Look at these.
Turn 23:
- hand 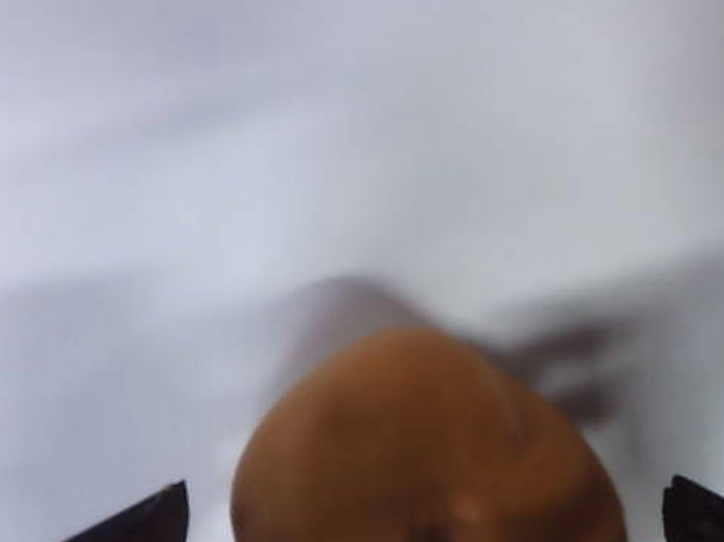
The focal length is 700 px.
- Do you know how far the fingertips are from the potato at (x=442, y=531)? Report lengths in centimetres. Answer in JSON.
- {"estimate_cm": 3.4}
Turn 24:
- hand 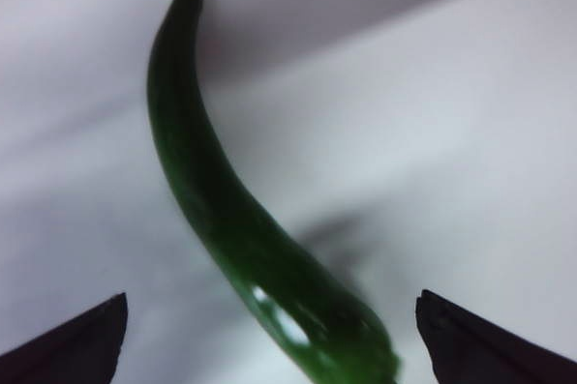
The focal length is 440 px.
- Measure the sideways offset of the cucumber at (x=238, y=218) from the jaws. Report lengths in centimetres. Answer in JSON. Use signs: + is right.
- {"right_cm": -1.1}
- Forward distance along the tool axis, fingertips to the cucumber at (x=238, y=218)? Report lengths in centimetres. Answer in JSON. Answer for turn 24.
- {"estimate_cm": 1.6}
